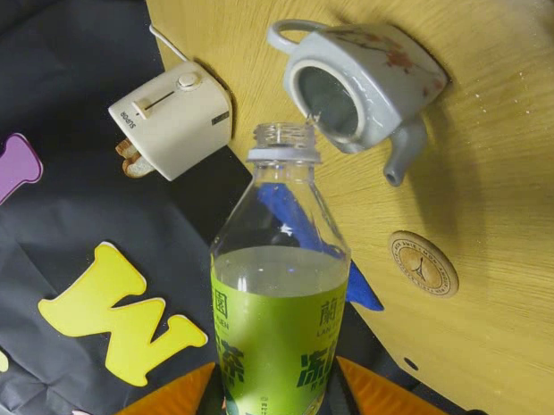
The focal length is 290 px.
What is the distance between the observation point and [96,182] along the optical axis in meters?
0.506

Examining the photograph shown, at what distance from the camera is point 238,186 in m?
0.585

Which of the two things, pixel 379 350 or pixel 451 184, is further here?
pixel 379 350

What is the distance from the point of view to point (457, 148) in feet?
0.574

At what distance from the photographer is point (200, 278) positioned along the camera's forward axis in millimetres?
554

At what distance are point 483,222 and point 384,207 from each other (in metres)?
0.130

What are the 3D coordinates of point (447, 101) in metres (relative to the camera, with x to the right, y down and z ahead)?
(0.115, -0.087, 0.156)

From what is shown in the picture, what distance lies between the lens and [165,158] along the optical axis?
0.373 m

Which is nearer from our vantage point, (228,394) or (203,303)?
(228,394)

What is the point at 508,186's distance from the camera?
0.495 ft

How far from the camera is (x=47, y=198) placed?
467 mm

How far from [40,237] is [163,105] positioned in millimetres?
450

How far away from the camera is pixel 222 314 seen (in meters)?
0.100

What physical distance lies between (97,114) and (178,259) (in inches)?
16.11

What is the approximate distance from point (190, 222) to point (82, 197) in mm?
249

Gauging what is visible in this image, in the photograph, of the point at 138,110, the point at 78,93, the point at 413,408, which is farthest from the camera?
the point at 78,93

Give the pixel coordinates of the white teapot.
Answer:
(365,85)

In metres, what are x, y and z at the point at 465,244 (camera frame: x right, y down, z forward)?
(0.183, 0.034, 0.229)

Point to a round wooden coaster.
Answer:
[423,263]

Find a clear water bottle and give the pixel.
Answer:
(279, 312)
